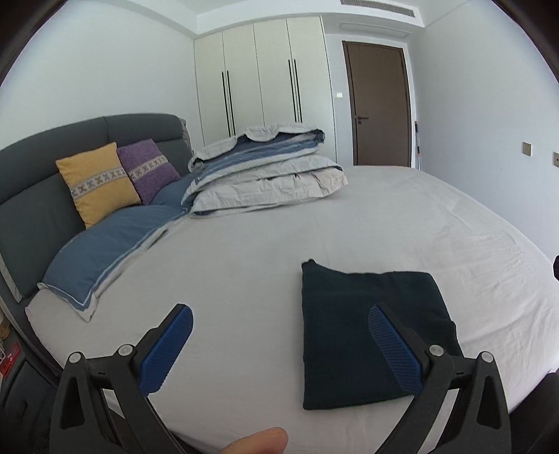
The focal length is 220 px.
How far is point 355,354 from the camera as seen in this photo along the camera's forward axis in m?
0.244

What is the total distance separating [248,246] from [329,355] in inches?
16.21

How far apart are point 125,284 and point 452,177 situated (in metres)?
2.748

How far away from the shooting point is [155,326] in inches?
14.02

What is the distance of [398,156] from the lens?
252.8 centimetres

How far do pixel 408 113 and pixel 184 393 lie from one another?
3387mm

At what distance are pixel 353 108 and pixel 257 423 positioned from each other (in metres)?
3.084

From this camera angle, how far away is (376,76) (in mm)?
2009

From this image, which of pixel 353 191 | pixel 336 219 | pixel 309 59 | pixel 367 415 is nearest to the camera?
pixel 367 415

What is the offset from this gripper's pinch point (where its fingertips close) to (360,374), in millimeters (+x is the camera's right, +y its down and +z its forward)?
(102, 132, 89)

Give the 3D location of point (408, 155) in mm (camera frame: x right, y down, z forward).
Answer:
(1840, -1233, 2481)

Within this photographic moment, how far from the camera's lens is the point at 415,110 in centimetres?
211.7

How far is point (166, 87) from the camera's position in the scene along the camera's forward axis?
1487 mm

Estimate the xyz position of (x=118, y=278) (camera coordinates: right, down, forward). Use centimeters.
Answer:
(-49.7, 11.4, 52.2)

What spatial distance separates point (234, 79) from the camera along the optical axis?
1.897m

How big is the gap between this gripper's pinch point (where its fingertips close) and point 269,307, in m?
0.275

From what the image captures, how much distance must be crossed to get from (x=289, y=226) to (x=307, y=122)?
6.249 ft

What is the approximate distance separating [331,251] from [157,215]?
757 millimetres

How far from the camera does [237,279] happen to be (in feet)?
1.567

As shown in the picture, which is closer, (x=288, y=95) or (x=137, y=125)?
(x=137, y=125)

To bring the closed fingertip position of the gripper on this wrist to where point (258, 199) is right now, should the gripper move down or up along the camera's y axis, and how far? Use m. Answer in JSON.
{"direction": "up", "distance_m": 0.206}

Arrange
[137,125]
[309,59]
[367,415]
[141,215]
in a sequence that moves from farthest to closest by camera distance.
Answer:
[309,59] > [137,125] > [141,215] > [367,415]

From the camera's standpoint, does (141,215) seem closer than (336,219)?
No

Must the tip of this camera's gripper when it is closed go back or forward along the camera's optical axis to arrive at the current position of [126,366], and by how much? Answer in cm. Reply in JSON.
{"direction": "back", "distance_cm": 7.7}

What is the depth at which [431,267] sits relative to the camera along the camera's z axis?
42.3 cm

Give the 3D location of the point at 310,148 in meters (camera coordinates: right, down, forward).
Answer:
(0.135, -0.403, 0.857)

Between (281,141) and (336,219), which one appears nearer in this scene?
(336,219)
